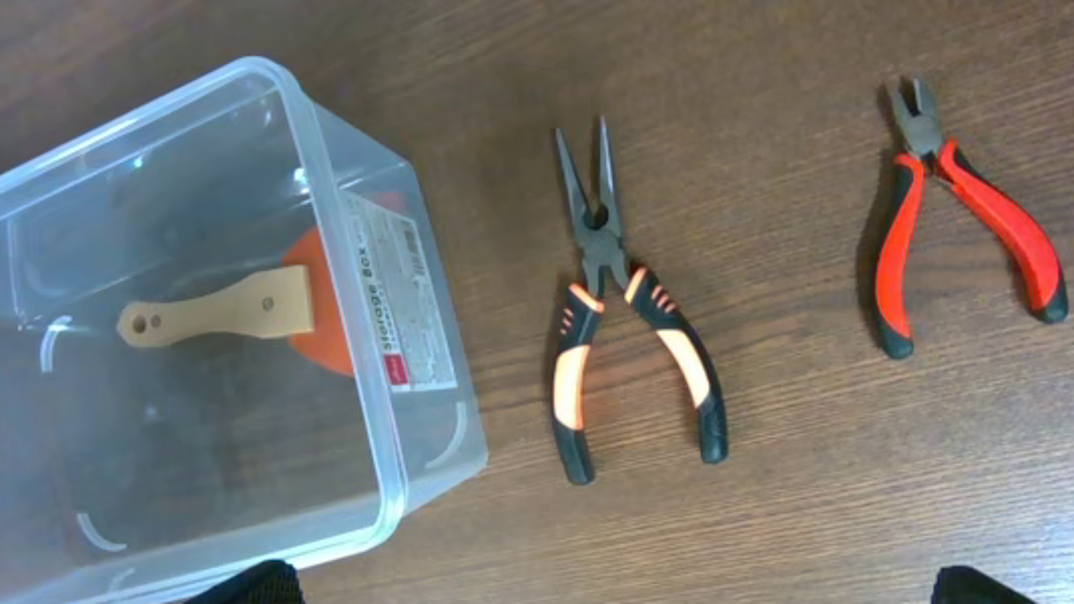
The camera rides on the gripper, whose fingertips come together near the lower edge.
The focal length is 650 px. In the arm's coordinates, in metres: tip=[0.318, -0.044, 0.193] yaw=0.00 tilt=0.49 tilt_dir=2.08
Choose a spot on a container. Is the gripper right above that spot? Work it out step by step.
Container: pixel (189, 460)
Where the gripper would land: (730, 438)
Error right in the picture ≈ -0.308 m
Error up in the picture ≈ -0.027 m
Picture right, in the arm's axes = (cos(yaw), sin(yaw)) = (cos(0.00), sin(0.00)) = (1.000, 0.000)
Picture up, in the arm's axes = (-sin(yaw), cos(yaw)) = (0.000, 1.000)
Move = error right × picture right + error up × picture up = -0.308 × (1.000, 0.000) + (-0.027) × (0.000, 1.000) = (-0.308, -0.027) m
New position = tip + move = (0.318, -0.044) + (-0.308, -0.027) = (0.010, -0.071) m
Distance to move = √((-0.308)² + (-0.027)²) = 0.309 m
Lined up (within 0.02 m)? 0.309 ≥ 0.02, so no
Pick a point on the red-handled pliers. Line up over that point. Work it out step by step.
Red-handled pliers: pixel (934, 149)
Where the gripper would land: (730, 438)
Error right in the picture ≈ 0.080 m
Error up in the picture ≈ 0.120 m
Picture right, in the arm's axes = (cos(yaw), sin(yaw)) = (cos(0.00), sin(0.00)) = (1.000, 0.000)
Picture up, in the arm's axes = (-sin(yaw), cos(yaw)) = (0.000, 1.000)
Move = error right × picture right + error up × picture up = 0.080 × (1.000, 0.000) + 0.120 × (0.000, 1.000) = (0.080, 0.120) m
New position = tip + move = (0.318, -0.044) + (0.080, 0.120) = (0.398, 0.076) m
Distance to move = √(0.080² + 0.120²) = 0.144 m
Lined up before the move (within 0.02 m)? 0.144 ≥ 0.02, so no
